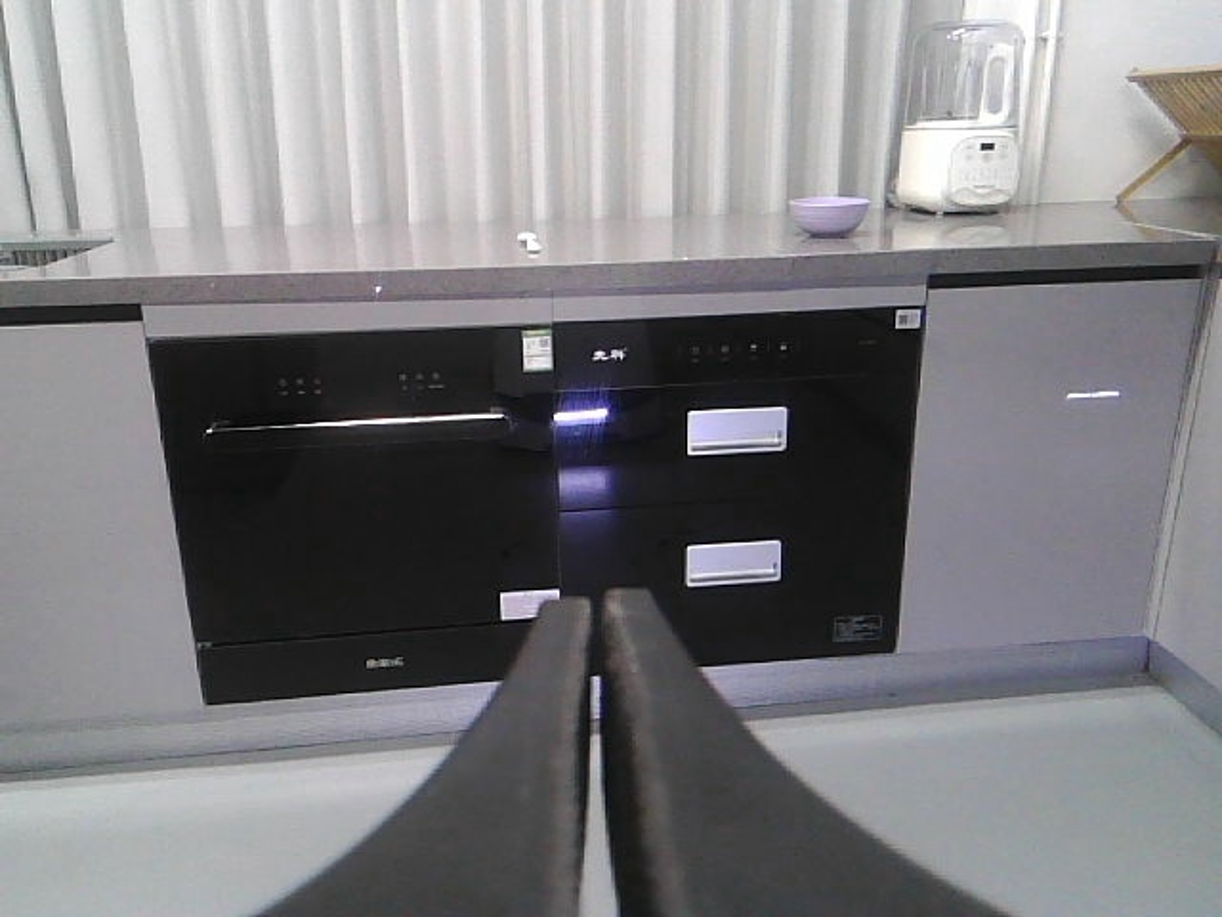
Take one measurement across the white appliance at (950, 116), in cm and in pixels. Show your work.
True span ≈ 21.8 cm
Edge pixels: (906, 115), (1016, 118)
Span in pixels = √((1016 − 906)² + (118 − 115)²) = 110 px
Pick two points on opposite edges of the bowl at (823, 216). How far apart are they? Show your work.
True span ≈ 11.3 cm
Edge pixels: (793, 216), (863, 216)
Span in pixels = 863 − 793 = 70 px
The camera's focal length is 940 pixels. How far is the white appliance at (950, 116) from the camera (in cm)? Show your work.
Distance from the camera = focal length × true span / span in pixels = 940 × 21.8 / 110 = 186.3 cm
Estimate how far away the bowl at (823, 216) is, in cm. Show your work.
Distance from the camera = focal length × true span / span in pixels = 940 × 11.3 / 70 = 151.7 cm
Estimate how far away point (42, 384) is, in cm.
134.5
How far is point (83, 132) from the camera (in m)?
1.84
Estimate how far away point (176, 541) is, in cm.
144.3
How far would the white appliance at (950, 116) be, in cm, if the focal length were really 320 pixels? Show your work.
Distance from the camera = focal length × true span / span in pixels = 320 × 21.8 / 110 = 63.4 cm
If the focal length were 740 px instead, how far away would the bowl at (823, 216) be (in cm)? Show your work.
Distance from the camera = focal length × true span / span in pixels = 740 × 11.3 / 70 = 119.5 cm
